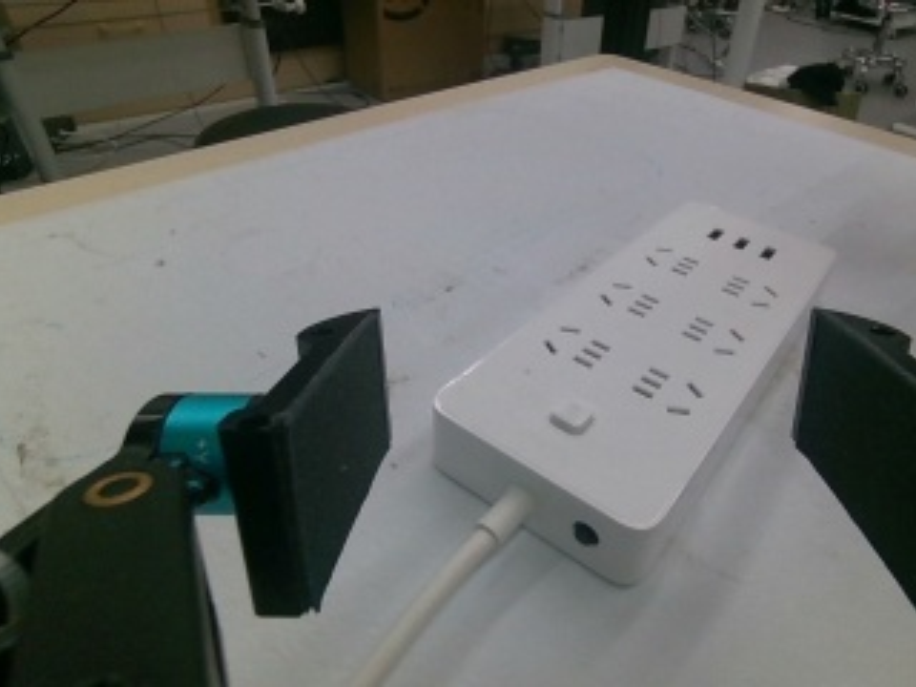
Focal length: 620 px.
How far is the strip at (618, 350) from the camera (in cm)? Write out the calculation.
True span ≈ 8.8 cm
Edges: (550, 305), (734, 427)
Span in pixels = √((734 − 550)² + (427 − 305)²) = 221 px
Distance from the camera = focal length × true span / span in pixels = 620 × 8.8 / 221 = 24.7 cm
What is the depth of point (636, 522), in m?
0.179
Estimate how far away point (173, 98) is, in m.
2.166
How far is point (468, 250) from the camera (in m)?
0.350
